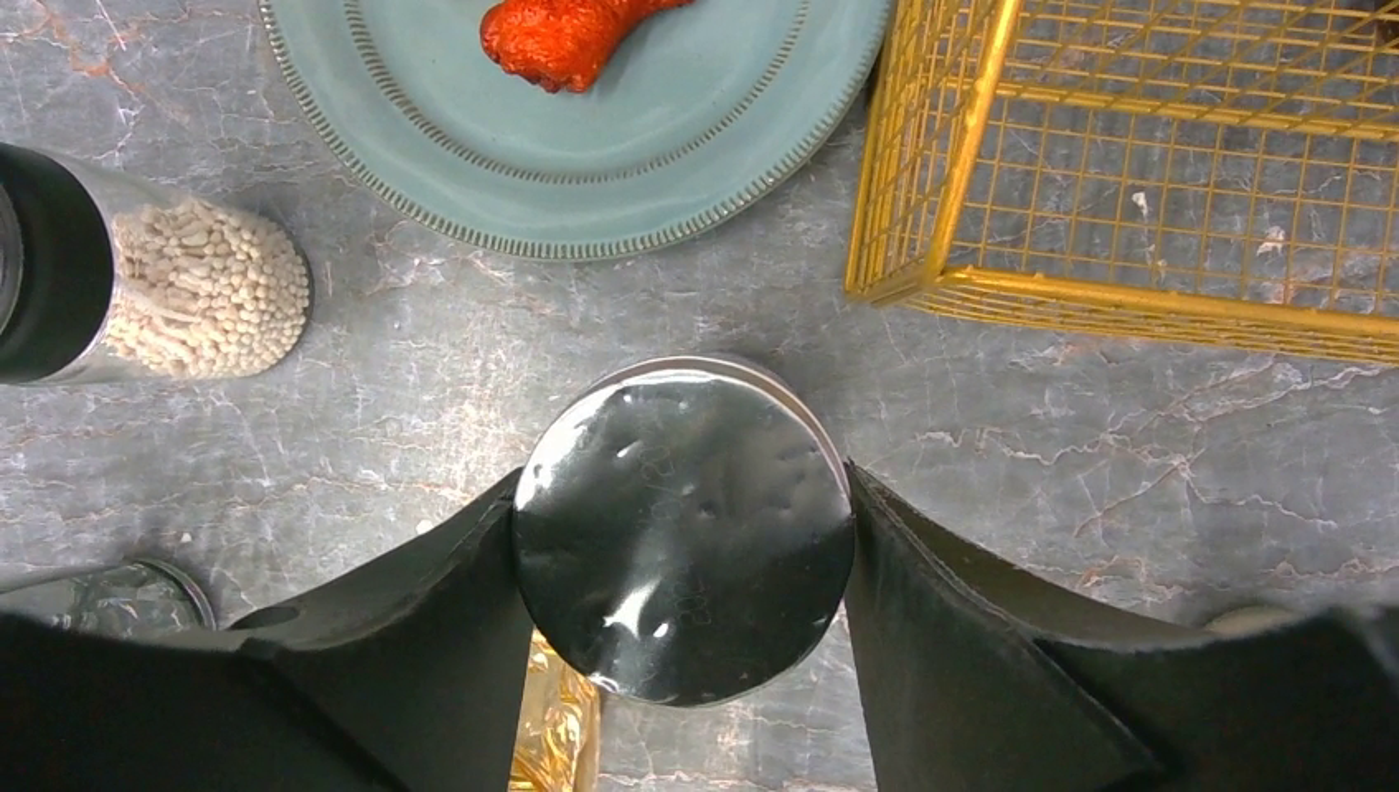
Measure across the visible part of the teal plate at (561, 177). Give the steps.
Actual size ~ 17.6 cm
Edges: (317, 130), (832, 130)
Apparent size = 832 - 317 = 515 px
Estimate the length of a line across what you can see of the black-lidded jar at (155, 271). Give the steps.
Actual size ~ 5.8 cm
Edges: (155, 185), (155, 377)
Apparent size = 377 - 185 = 192 px
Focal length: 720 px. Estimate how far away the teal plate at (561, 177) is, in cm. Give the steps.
Distance = focal length * actual size / apparent size = 720 * 17.6 / 515 = 24.6 cm
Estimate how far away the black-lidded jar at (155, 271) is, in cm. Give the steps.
Distance = focal length * actual size / apparent size = 720 * 5.8 / 192 = 21.8 cm
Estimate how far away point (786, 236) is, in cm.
25.8
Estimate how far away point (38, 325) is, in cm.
16.9
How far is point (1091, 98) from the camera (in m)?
0.24
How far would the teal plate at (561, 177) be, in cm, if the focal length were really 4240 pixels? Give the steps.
Distance = focal length * actual size / apparent size = 4240 * 17.6 / 515 = 144.9 cm
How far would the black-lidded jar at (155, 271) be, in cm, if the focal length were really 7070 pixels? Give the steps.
Distance = focal length * actual size / apparent size = 7070 * 5.8 / 192 = 213.6 cm
